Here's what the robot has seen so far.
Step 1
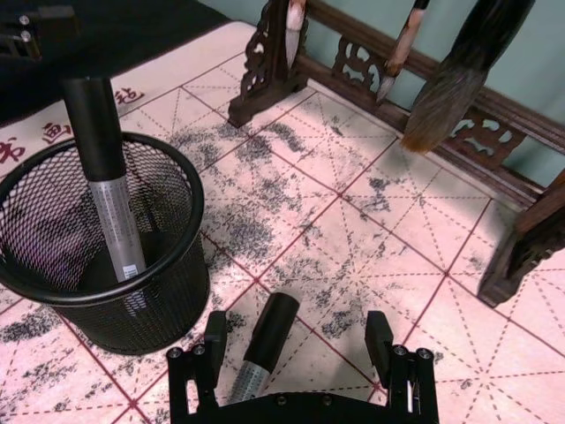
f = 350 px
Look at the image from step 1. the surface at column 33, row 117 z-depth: 30.2 cm
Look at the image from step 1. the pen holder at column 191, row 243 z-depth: 14.4 cm
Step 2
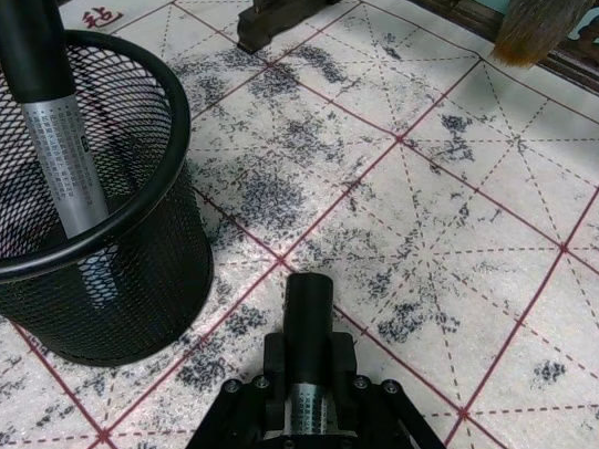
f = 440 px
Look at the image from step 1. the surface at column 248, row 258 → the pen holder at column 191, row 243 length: 10.4 cm
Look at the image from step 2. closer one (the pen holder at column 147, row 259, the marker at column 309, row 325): the pen holder
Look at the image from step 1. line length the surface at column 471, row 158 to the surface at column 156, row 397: 25.0 cm
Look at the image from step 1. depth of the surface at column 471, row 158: 24.0 cm
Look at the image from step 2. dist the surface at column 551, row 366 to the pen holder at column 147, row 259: 17.0 cm
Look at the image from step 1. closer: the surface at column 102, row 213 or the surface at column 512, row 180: the surface at column 102, row 213
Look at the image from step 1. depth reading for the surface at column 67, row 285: 21.0 cm
